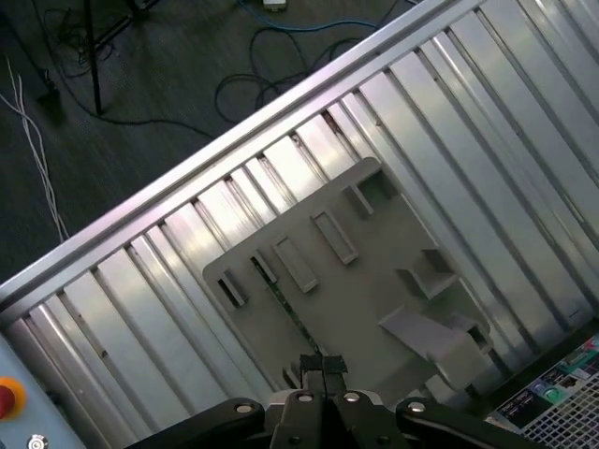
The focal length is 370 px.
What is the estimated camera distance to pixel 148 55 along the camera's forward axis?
120.6 cm

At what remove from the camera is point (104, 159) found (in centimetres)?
119.1

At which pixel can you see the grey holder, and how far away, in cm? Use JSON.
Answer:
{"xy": [374, 243], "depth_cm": 36.7}

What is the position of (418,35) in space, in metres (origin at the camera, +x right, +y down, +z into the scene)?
(0.126, -0.204, 0.384)

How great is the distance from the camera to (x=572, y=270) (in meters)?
0.38

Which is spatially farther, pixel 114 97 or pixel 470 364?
pixel 114 97

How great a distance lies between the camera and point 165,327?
36.4 cm

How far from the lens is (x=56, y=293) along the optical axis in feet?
1.19

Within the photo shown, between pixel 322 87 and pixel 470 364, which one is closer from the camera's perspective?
pixel 470 364

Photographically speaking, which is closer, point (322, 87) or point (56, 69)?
point (322, 87)

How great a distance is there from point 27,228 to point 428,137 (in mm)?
1287

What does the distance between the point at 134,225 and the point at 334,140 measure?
218mm

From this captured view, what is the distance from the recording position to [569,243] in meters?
0.38

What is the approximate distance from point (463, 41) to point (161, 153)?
3.347ft

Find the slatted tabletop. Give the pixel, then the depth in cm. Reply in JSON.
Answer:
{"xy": [141, 310], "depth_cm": 36.4}

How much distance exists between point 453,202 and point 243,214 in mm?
214

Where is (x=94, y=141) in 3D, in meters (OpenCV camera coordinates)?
(-0.660, -0.286, 1.192)

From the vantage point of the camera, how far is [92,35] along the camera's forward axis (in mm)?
1042

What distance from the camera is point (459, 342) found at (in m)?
0.23
